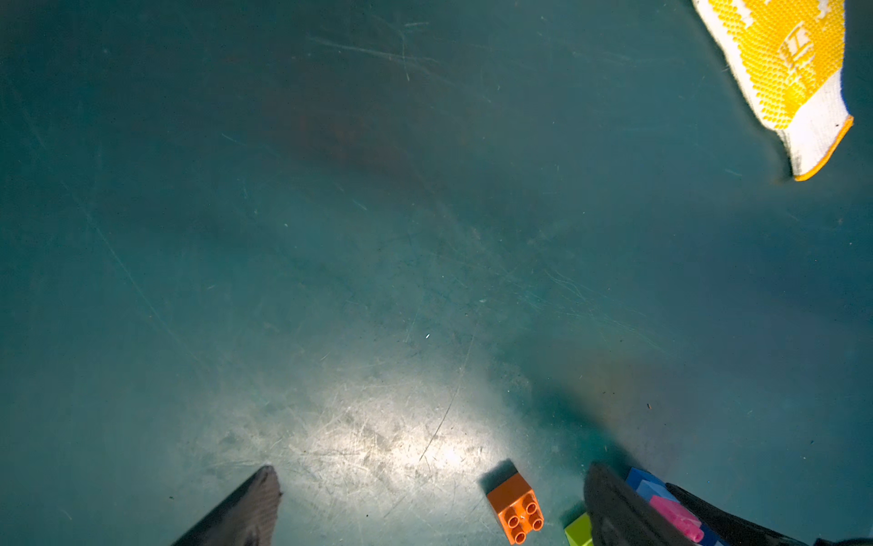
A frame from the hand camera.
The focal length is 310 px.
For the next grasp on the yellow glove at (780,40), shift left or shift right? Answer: right
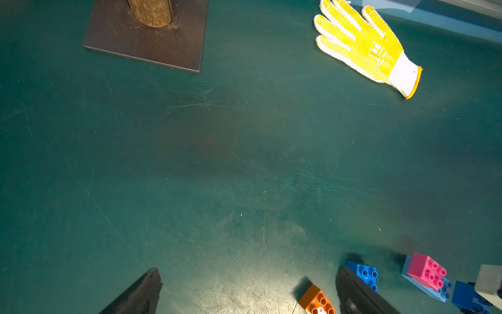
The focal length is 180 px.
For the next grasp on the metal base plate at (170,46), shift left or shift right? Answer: left
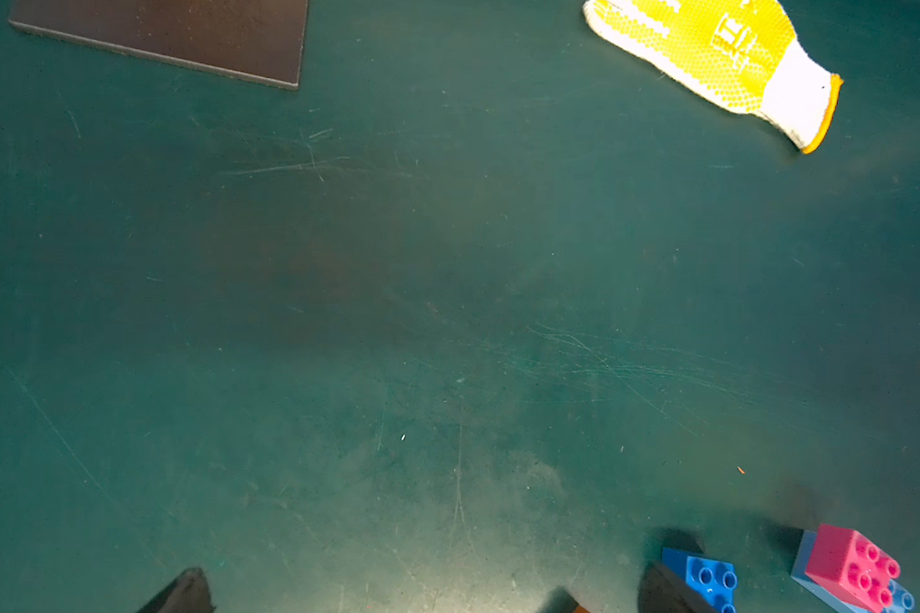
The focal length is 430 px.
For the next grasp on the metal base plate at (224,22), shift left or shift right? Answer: left
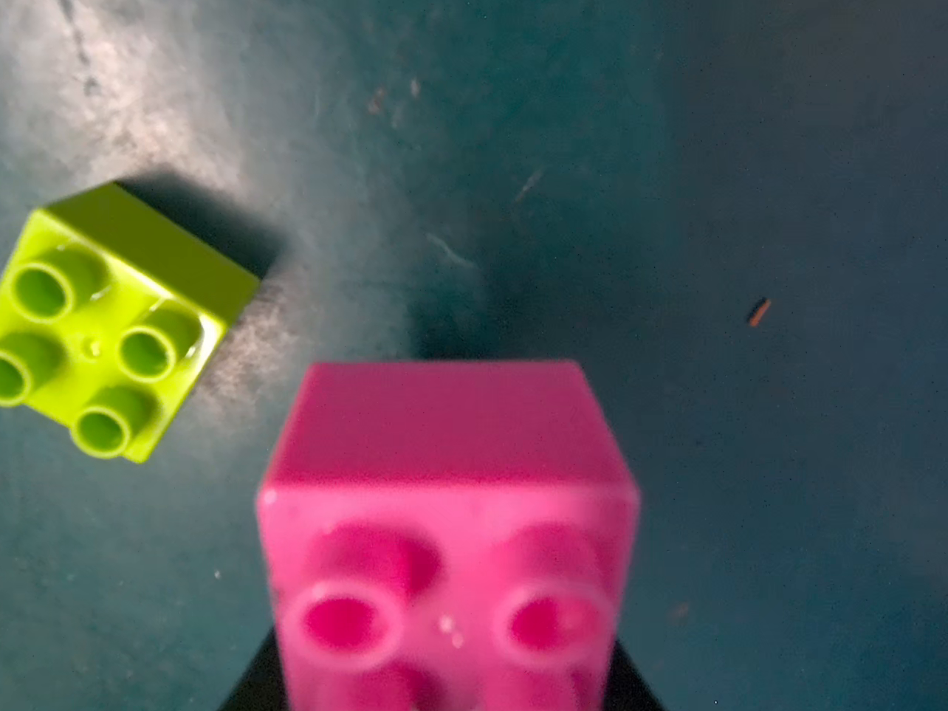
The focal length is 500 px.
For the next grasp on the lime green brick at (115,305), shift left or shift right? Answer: left
